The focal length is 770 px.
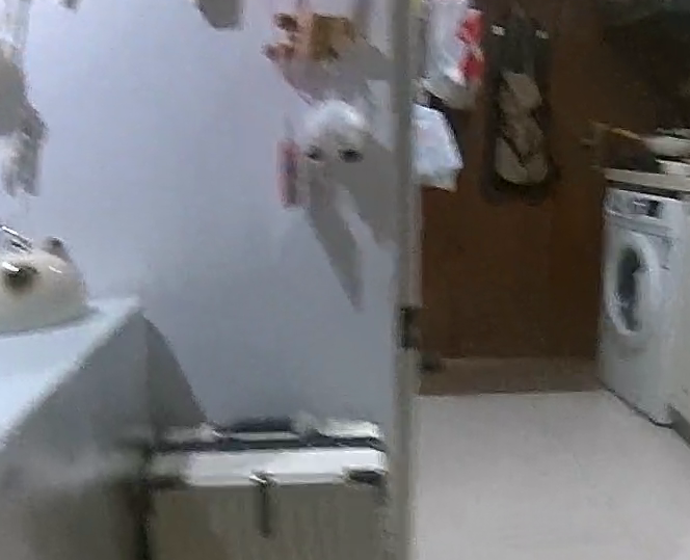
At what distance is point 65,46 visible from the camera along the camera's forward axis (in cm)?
115.2

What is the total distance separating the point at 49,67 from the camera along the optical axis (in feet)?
3.791

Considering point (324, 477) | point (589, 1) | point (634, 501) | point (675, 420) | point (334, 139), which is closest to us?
point (324, 477)

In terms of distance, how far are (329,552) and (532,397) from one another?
2128 mm

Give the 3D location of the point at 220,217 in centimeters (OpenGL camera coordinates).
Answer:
(-19.2, 10.1, -120.1)

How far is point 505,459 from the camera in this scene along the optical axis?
7.899 ft

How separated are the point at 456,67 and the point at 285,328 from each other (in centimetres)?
205.3

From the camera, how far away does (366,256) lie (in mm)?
1215

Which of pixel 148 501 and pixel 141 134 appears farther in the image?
pixel 141 134

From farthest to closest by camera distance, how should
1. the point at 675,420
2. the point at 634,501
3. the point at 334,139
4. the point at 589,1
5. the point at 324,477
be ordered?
the point at 589,1 > the point at 675,420 > the point at 634,501 > the point at 334,139 > the point at 324,477

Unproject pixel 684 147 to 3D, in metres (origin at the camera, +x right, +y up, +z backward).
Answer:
(1.317, 0.578, -2.841)

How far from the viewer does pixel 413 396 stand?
4.280 ft

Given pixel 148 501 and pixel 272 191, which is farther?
pixel 272 191

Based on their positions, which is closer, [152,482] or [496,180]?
[152,482]

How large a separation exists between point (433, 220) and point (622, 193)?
816mm

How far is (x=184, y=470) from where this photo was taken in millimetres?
1060

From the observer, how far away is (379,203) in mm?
1202

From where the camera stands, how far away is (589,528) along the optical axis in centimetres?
192.2

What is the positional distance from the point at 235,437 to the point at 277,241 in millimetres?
310

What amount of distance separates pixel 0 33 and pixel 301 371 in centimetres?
75.9

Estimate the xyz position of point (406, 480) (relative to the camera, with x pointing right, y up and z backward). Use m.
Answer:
(0.106, -0.344, -1.298)

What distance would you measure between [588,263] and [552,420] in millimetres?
887

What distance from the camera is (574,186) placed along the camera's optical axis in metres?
3.291
